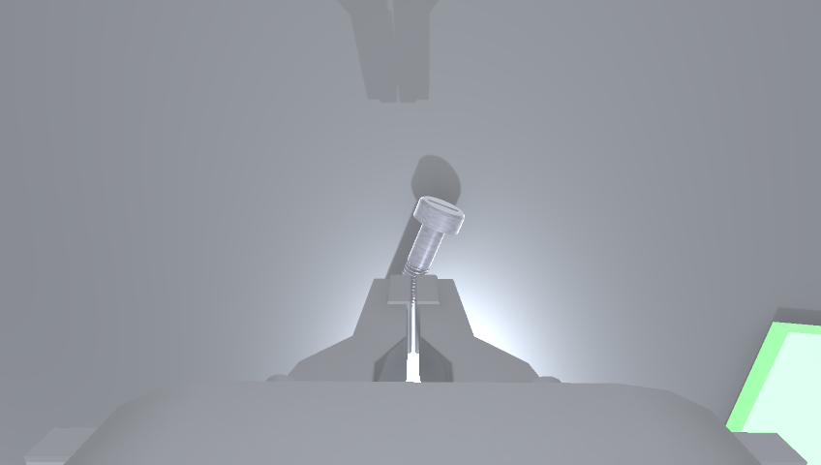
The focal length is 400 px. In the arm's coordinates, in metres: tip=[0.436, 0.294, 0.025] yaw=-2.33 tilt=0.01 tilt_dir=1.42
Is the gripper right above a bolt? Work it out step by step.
Bolt: pixel (431, 233)
Spot straight below the gripper: (414, 229)
Offset right in the picture ≈ 0.006 m
Offset up in the picture ≈ 0.003 m
Picture right, in the arm's axes = (cos(yaw), sin(yaw)) = (cos(-2.33), sin(-2.33)) = (-0.688, -0.725)
Picture up, in the arm's axes = (-sin(yaw), cos(yaw)) = (0.725, -0.688)
Move = offset right × picture right + offset up × picture up = 0.006 × (-0.688, -0.725) + 0.003 × (0.725, -0.688) = (-0.002, -0.006) m
Goal = tip + move = (0.436, 0.294) + (-0.002, -0.006) = (0.434, 0.288) m
Length of the move = √((-0.002)² + (-0.006)²) = 0.006 m
Lined up (within 0.02 m)? 0.006 < 0.02, so yes
